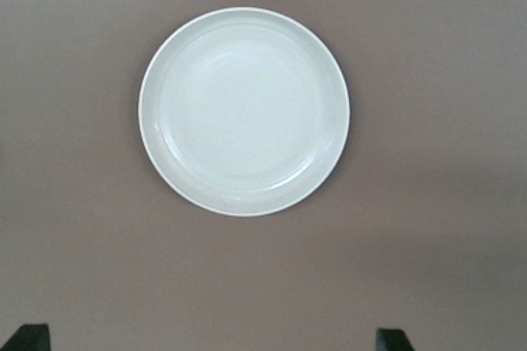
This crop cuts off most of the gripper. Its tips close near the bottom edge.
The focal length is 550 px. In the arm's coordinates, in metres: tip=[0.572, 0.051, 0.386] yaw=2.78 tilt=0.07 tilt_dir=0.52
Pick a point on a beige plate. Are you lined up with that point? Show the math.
Beige plate: at (244, 110)
Where the gripper would land: (256, 133)
Error right in the picture ≈ -0.012 m
Error up in the picture ≈ 0.023 m
Picture right, in the arm's axes = (cos(yaw), sin(yaw)) = (cos(2.78), sin(2.78)) = (-0.935, 0.354)
Picture up, in the arm's axes = (-sin(yaw), cos(yaw)) = (-0.354, -0.935)
Move = error right · picture right + error up · picture up = -0.012 · (-0.935, 0.354) + 0.023 · (-0.354, -0.935) = (0.003, -0.026) m
Goal = tip + move = (0.572, 0.051) + (0.003, -0.026) = (0.575, 0.025) m
Distance to move = √(0.003² + (-0.026)²) = 0.026 m
Lined up (within 0.02 m)? 0.026 ≥ 0.02, so no
